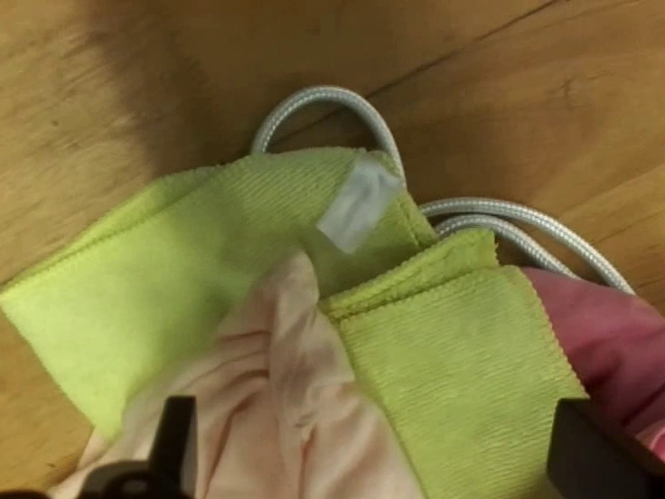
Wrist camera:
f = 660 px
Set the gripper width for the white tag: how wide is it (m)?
approx. 0.018 m
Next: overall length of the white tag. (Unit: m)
approx. 0.032 m
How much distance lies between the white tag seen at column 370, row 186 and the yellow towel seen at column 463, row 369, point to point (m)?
approx. 0.072 m
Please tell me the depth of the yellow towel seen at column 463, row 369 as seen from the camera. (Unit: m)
approx. 0.231 m
